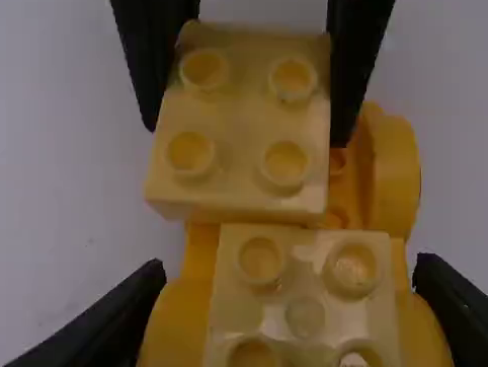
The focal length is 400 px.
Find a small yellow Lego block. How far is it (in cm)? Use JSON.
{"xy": [303, 298], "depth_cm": 6.6}
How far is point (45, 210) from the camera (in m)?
0.115
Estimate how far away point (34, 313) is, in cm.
10.0
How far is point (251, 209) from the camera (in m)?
0.070
